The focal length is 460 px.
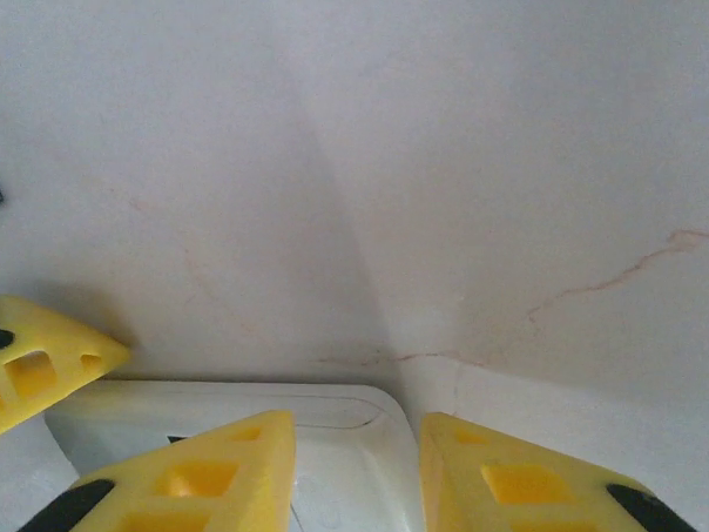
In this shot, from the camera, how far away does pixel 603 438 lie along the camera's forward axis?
9.8 centimetres

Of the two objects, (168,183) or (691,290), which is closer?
(691,290)

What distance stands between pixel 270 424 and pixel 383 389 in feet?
0.134

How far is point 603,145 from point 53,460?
0.816 ft

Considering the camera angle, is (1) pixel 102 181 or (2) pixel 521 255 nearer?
(2) pixel 521 255

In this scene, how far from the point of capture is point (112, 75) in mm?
103

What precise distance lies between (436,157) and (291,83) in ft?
0.103

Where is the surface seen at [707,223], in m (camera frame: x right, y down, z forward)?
(0.057, -0.007, 0.074)

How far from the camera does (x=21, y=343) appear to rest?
11.9 centimetres

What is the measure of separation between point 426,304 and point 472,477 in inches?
1.61

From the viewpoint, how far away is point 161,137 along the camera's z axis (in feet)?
0.348

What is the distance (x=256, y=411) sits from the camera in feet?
0.371

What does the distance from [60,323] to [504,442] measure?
0.125 metres

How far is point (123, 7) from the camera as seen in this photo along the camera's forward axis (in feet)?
0.310

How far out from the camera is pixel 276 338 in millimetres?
121

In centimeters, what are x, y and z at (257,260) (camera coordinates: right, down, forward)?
(-2.3, -0.1, 11.1)

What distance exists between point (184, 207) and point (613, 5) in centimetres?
9.4

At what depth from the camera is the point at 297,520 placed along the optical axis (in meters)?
0.125

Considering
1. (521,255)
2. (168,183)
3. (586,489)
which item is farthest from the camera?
(168,183)

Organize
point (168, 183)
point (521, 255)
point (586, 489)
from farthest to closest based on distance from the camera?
point (168, 183) > point (521, 255) > point (586, 489)

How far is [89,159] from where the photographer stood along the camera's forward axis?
0.383 ft

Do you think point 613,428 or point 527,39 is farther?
point 613,428

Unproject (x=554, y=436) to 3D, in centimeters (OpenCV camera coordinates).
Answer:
(4.5, 3.8, 10.3)
